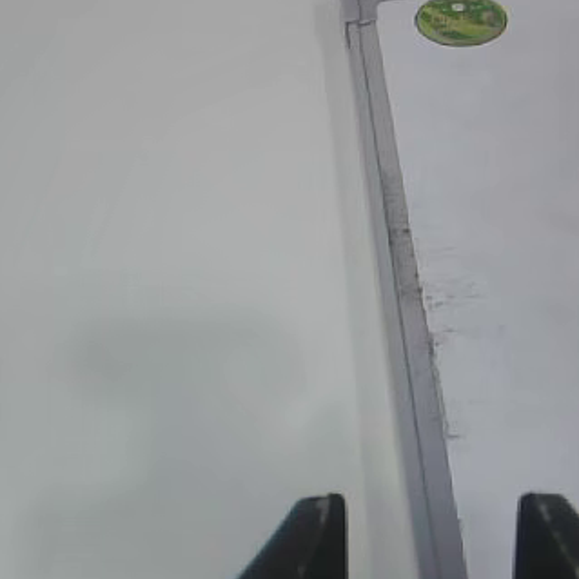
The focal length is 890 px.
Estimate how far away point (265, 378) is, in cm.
37.9
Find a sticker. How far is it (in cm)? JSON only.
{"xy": [456, 19], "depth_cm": 53.5}
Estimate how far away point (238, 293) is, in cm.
40.9
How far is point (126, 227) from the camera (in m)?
0.437
